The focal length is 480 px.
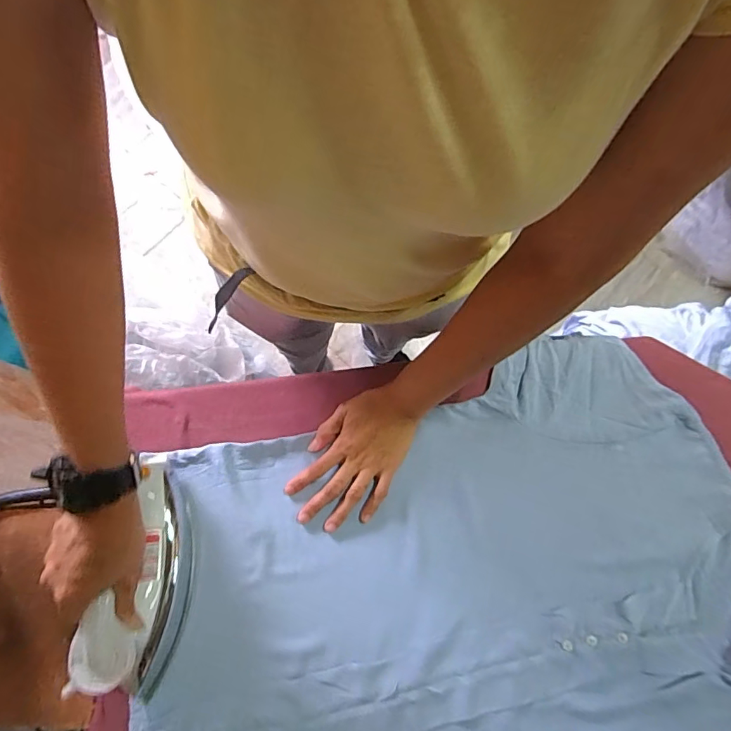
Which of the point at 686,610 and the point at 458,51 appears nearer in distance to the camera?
the point at 458,51

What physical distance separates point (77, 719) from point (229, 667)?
0.599 ft

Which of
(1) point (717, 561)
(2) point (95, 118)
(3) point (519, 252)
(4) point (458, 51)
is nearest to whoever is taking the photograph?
(4) point (458, 51)

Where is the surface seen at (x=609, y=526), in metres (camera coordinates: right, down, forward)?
(0.269, 0.184, 0.546)

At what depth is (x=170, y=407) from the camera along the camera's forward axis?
55.5 cm

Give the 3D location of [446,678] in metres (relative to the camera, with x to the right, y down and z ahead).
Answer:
(0.082, 0.328, 0.482)

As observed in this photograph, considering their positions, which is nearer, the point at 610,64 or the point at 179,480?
the point at 610,64

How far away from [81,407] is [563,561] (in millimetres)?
505

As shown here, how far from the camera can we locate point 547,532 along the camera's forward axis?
0.543 metres

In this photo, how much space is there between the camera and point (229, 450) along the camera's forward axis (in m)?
0.535

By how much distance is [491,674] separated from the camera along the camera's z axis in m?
0.488

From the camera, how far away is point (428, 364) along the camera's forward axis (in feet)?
1.647

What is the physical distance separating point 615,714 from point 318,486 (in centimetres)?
37.6

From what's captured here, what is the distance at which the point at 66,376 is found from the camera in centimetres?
32.3

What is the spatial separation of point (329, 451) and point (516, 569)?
0.243m

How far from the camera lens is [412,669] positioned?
480 mm

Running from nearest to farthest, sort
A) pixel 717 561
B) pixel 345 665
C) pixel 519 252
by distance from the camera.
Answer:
pixel 519 252 < pixel 345 665 < pixel 717 561

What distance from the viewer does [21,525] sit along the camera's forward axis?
53.2 cm

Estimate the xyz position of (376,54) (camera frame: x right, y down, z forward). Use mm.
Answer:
(3, -125, 207)

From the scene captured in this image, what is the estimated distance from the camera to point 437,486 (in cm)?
54.6

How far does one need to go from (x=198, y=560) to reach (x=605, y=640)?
44.1 centimetres

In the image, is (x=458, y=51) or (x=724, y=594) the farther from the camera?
(x=724, y=594)

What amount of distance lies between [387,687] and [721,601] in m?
0.366
